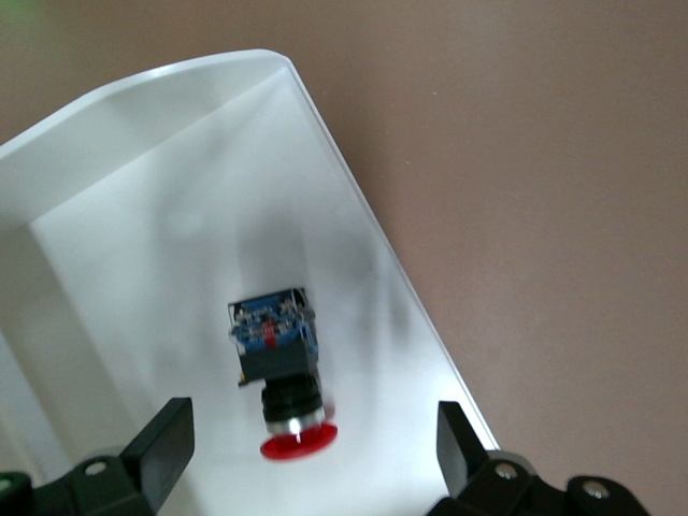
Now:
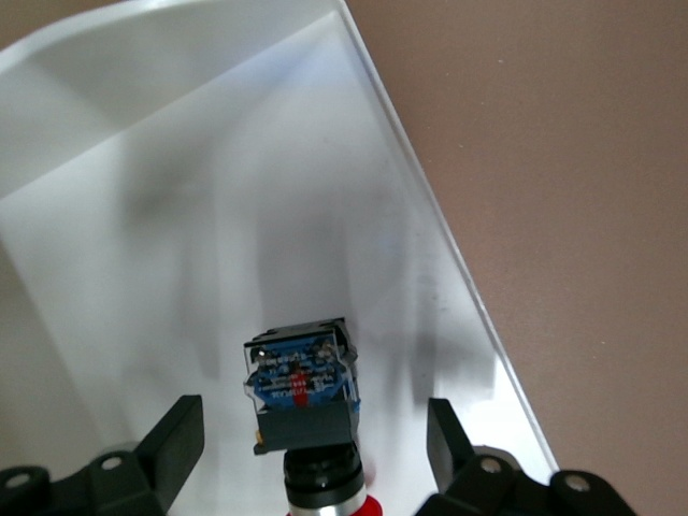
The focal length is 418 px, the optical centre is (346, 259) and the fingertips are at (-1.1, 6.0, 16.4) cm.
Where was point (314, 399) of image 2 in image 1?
[280, 341]
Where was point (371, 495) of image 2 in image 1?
[331, 422]
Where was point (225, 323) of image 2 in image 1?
[215, 298]
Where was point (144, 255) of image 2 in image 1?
[153, 251]
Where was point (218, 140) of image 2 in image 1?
[205, 162]
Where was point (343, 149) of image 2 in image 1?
[296, 165]
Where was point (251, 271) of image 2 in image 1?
[233, 257]
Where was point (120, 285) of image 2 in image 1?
[135, 275]
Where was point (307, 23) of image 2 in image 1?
[266, 76]
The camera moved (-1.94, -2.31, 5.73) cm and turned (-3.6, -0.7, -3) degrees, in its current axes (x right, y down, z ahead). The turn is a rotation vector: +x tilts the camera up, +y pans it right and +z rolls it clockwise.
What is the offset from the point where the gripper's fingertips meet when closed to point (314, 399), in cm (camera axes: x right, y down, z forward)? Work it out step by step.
Same point in image 1: (280, 341)
Lens distortion: small
Without the rotation = (280, 341) rotated by (3.6, 0.7, 3) degrees = (282, 311)
Parallax in y = 311 - 399 = -88 px
Pixels from centre = 311 - 259 = 52 px
Depth = (focal length * move down - pixels from centre * move ahead) / parallax = (418 * (-2.31) - 52 * 5.73) / (-88) = (-965.58 - 297.96) / (-88) = -1263.54 / (-88) = 14.4 cm
Right of the camera = (x - centre x) * depth / focal length = (314 - 346) * 14.4 / 418 = -1.1 cm
Down from the camera = (y - centre y) * depth / focal length = (399 - 259) * 14.4 / 418 = 4.8 cm
Offset = (right, down, depth) - fingertips = (-1.1, 4.8, 14.4) - (-1.1, 6.0, 16.4) = (0.0, -1.2, -2.0) cm
Between the fingers? maybe
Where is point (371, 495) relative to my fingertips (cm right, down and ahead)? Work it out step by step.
Same point in image 1: (331, 422)
Lens distortion: small
Without the rotation = (331, 422) rotated by (3.6, 0.7, 3) degrees = (329, 392)
Parallax in y = 392 - 495 = -103 px
Pixels from centre = 392 - 259 = 133 px
Depth = (focal length * move down - pixels from centre * move ahead) / parallax = (418 * (-2.31) - 133 * 5.73) / (-103) = (-965.58 - 762.09) / (-103) = -1727.67 / (-103) = 16.8 cm
Right of the camera = (x - centre x) * depth / focal length = (371 - 346) * 16.8 / 418 = 1.0 cm
Down from the camera = (y - centre y) * depth / focal length = (495 - 259) * 16.8 / 418 = 9.5 cm
Offset = (right, down, depth) - fingertips = (1.0, 9.5, 16.8) - (-1.1, 6.0, 16.4) = (2.1, 3.5, 0.4) cm
Between the fingers? no
